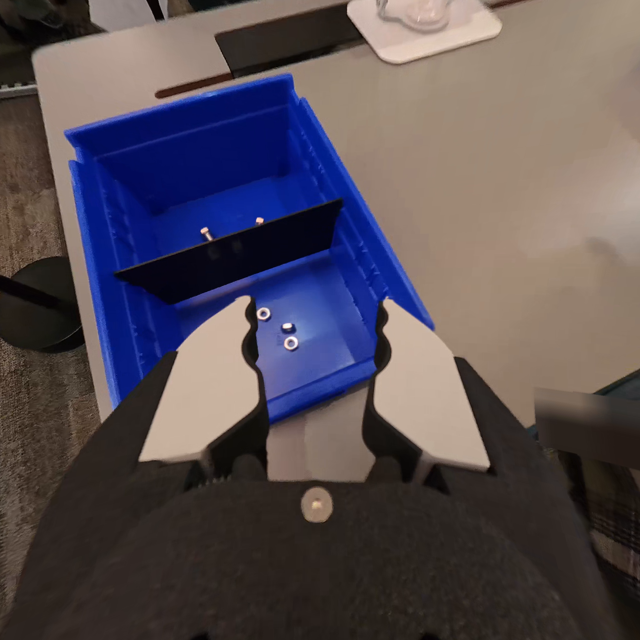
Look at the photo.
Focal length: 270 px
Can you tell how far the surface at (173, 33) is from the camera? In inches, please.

17.0 inches or so.

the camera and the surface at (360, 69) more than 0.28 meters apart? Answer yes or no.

yes

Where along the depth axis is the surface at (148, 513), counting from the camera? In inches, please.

Roughly 2.0 inches.

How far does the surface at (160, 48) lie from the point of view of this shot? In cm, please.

Approximately 42.1 centimeters.

